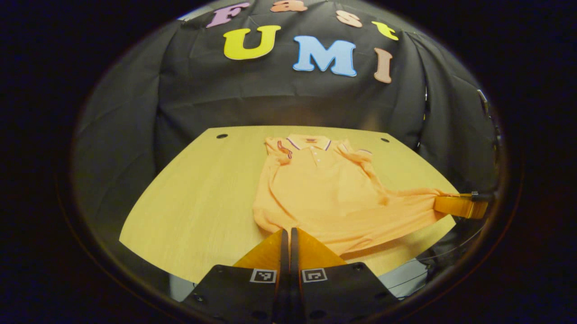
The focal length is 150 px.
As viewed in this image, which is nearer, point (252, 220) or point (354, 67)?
point (252, 220)

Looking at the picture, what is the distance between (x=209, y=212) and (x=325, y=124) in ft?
2.63

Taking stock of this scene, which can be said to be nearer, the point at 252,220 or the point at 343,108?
the point at 252,220

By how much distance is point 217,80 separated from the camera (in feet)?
2.11

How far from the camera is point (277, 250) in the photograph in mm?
96

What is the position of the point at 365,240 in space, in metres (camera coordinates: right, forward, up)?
(0.113, 0.161, -0.123)

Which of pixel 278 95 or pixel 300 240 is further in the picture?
pixel 278 95

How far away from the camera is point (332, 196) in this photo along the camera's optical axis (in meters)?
0.32

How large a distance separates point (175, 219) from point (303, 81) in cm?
88.5

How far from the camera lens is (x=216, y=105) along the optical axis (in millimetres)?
741

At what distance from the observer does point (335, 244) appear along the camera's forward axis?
0.536 ft

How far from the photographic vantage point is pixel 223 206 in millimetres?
290

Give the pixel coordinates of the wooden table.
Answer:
[194,198]

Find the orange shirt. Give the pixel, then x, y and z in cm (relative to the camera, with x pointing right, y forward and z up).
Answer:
(333, 198), at (10.6, 31.6, -8.6)

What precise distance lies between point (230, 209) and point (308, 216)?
0.17 meters

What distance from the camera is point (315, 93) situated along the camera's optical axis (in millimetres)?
725

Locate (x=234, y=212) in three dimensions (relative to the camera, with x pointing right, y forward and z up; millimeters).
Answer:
(-115, 278, -114)

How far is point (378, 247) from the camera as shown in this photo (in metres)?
0.19

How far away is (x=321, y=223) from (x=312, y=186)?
0.14 meters
